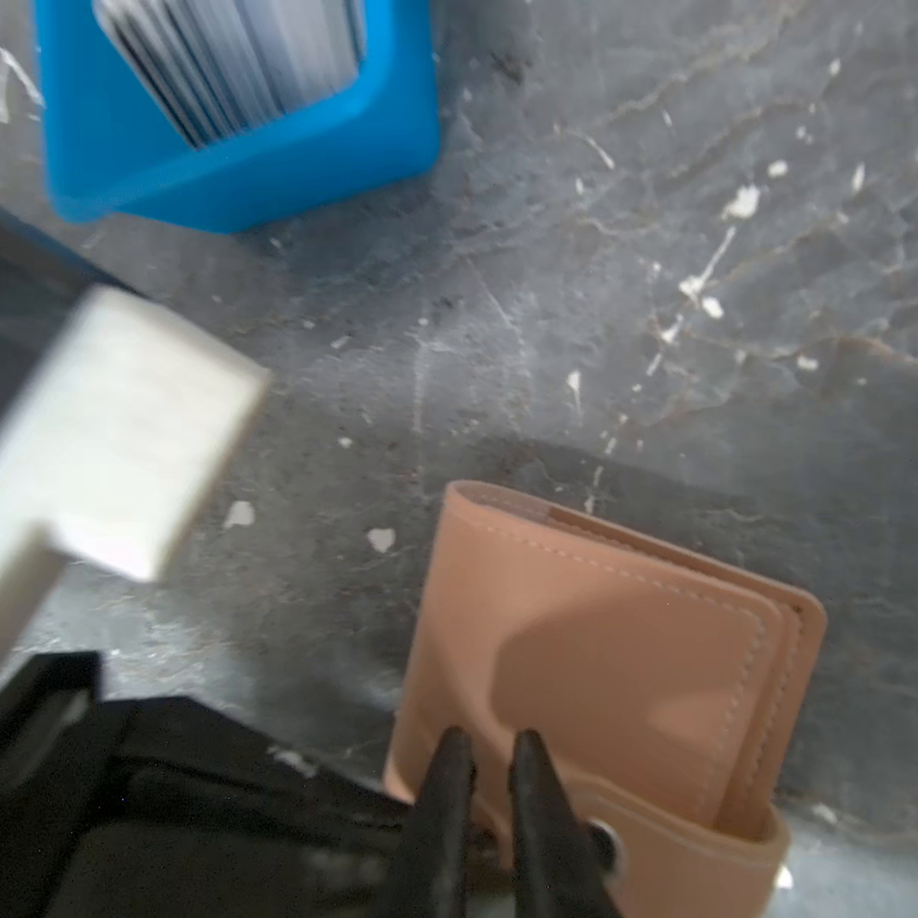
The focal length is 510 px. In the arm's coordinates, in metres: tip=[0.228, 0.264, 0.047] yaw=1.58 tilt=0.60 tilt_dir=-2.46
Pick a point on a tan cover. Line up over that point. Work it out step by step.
Tan cover: pixel (601, 651)
Spot straight below the gripper: (515, 715)
Gap right in the picture ≈ 0.018 m
Gap up in the picture ≈ 0.015 m
Picture right, in the arm's axes = (cos(yaw), sin(yaw)) = (cos(1.58), sin(1.58)) = (-0.009, 1.000)
Picture up, in the arm's axes = (-sin(yaw), cos(yaw)) = (-1.000, -0.009)
Move = gap right × picture right + gap up × picture up = 0.018 × (-0.009, 1.000) + 0.015 × (-1.000, -0.009) = (-0.015, 0.018) m
Target = tip + move = (0.228, 0.264) + (-0.015, 0.018) = (0.213, 0.282) m
Distance to move = √((-0.015)² + 0.018²) = 0.023 m
Lined up already (within 0.02 m)? 0.023 ≥ 0.02, so no
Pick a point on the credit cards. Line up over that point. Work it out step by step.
Credit cards: pixel (234, 56)
Spot straight below the gripper: (515, 715)
Gap right in the picture ≈ -0.058 m
Gap up in the picture ≈ 0.134 m
Picture right, in the arm's axes = (cos(yaw), sin(yaw)) = (cos(1.58), sin(1.58)) = (-0.009, 1.000)
Picture up, in the arm's axes = (-sin(yaw), cos(yaw)) = (-1.000, -0.009)
Move = gap right × picture right + gap up × picture up = -0.058 × (-0.009, 1.000) + 0.134 × (-1.000, -0.009) = (-0.133, -0.059) m
Target = tip + move = (0.228, 0.264) + (-0.133, -0.059) = (0.095, 0.205) m
Distance to move = √((-0.133)² + (-0.059)²) = 0.145 m
Lined up already (within 0.02 m)? 0.145 ≥ 0.02, so no
